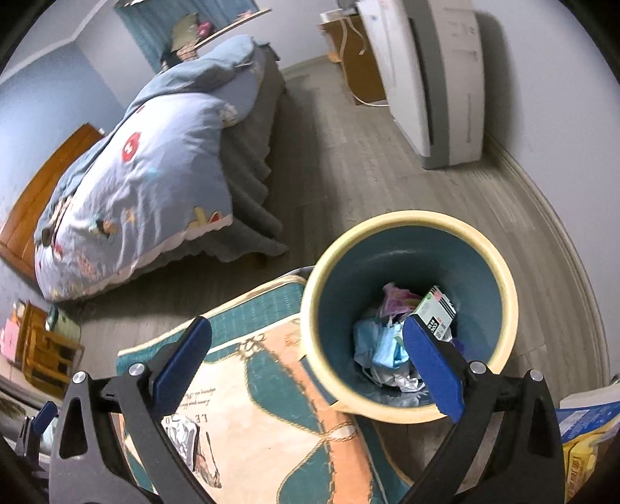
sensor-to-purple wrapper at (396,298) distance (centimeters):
38.0
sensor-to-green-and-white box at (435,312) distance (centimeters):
34.9
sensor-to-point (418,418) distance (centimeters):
16.8
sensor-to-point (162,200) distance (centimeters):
37.2
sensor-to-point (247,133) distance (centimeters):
68.4
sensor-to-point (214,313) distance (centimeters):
36.8
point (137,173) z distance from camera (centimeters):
36.3
